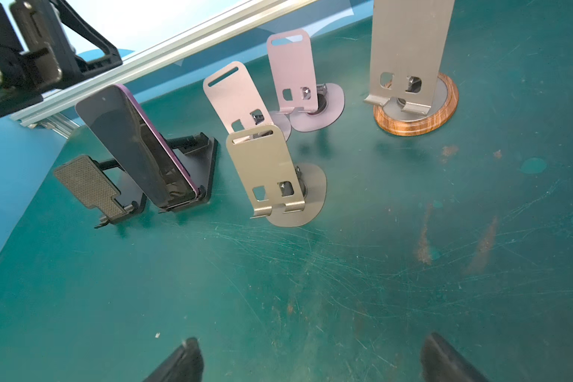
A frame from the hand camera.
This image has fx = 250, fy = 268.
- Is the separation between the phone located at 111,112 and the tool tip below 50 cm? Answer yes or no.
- Yes.
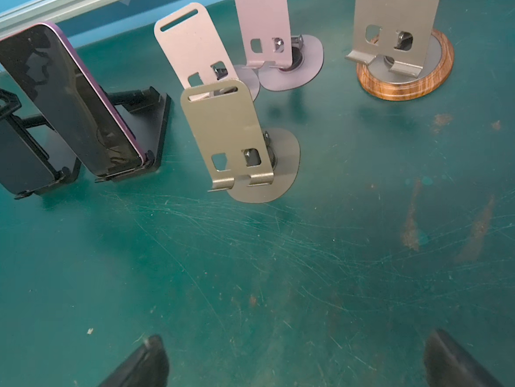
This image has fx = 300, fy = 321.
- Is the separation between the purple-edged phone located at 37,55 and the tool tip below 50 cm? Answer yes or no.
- Yes.
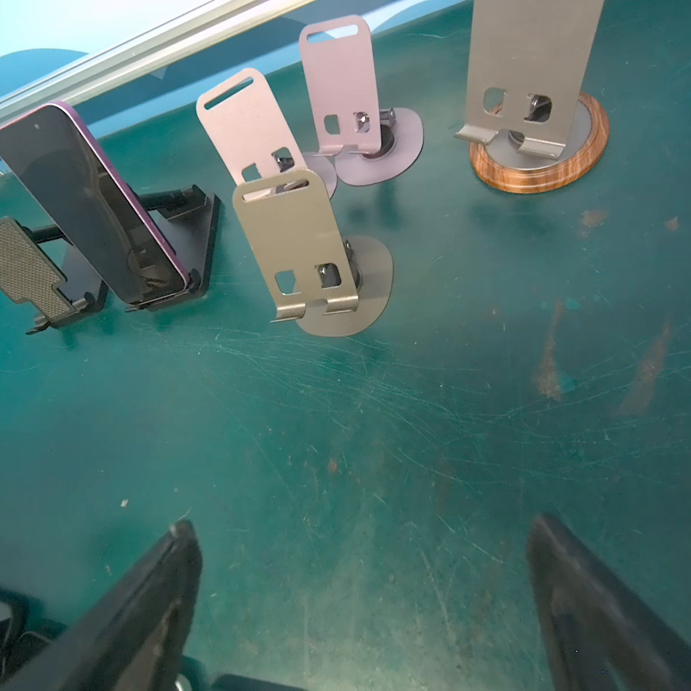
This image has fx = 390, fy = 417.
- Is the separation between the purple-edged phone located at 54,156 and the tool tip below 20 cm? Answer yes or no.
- No.
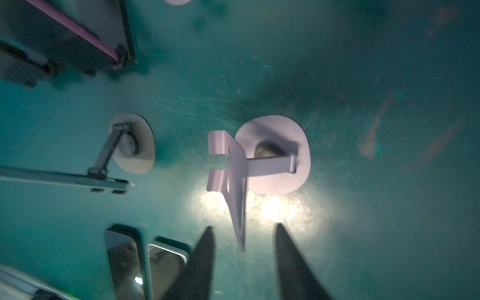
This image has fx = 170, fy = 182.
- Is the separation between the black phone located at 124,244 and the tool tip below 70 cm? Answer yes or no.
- Yes.
